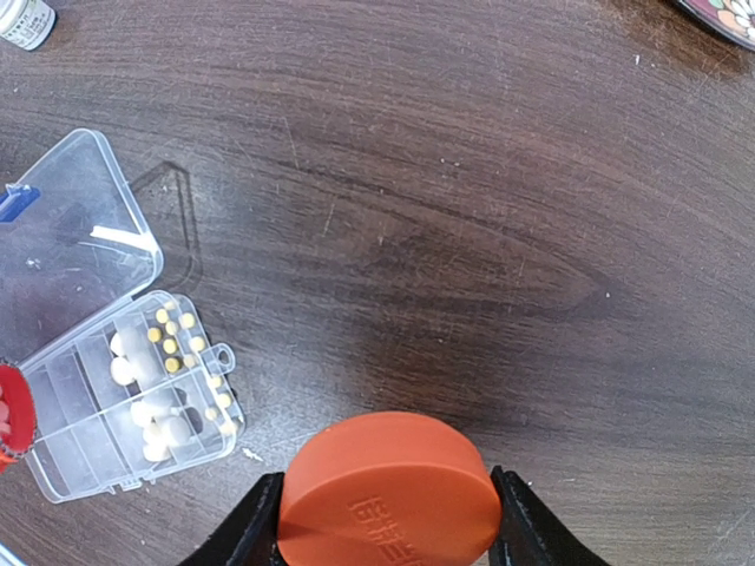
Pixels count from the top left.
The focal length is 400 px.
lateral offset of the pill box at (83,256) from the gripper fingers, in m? left 0.136 m
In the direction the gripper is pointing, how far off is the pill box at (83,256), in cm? ~7.3 cm
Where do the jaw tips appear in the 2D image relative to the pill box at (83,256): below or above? below
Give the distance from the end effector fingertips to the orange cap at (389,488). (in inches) ~1.1 in
